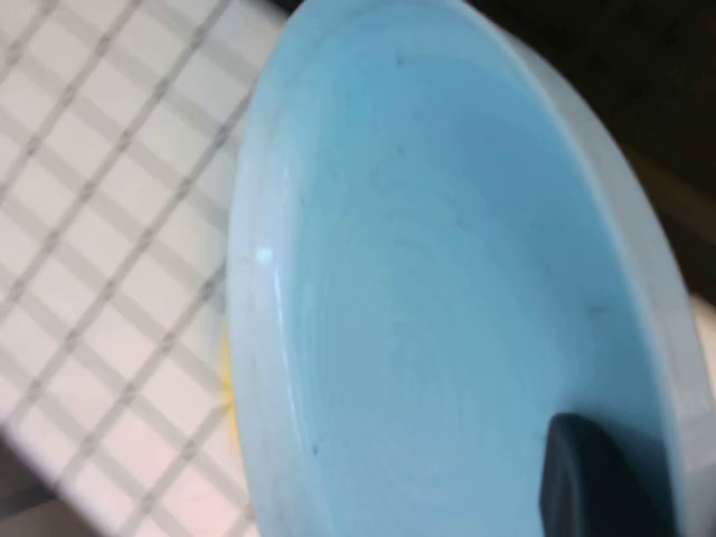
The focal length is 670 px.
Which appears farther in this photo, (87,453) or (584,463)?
(87,453)

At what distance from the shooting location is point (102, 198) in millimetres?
462

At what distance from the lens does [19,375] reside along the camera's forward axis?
1.540 ft

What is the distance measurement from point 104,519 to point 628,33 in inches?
17.18

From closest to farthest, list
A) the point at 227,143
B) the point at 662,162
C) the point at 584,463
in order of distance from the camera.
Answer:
the point at 584,463 < the point at 662,162 < the point at 227,143

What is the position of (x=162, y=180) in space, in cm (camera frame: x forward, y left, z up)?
(45.3, 12.4, 6.4)

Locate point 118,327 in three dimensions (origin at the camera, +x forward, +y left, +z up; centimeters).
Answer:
(45.4, 15.4, -3.4)

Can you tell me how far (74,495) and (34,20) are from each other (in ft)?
1.088

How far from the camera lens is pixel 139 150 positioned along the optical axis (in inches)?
18.04

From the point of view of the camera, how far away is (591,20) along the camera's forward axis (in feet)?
1.252

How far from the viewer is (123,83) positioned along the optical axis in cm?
46.4

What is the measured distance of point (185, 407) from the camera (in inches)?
17.26

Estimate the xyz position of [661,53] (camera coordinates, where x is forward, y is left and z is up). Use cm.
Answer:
(37.3, -17.1, 12.2)

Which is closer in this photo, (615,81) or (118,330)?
(615,81)

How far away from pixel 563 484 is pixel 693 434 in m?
0.022

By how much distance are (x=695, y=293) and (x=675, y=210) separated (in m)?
0.045

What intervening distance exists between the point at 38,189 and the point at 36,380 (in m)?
0.132

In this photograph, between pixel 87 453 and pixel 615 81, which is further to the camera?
pixel 87 453

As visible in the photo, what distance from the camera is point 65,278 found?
0.465m

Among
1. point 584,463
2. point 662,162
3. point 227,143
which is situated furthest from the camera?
point 227,143

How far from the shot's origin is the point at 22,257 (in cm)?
47.4

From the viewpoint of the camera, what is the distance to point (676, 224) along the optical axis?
0.361 meters

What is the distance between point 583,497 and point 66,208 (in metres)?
0.449
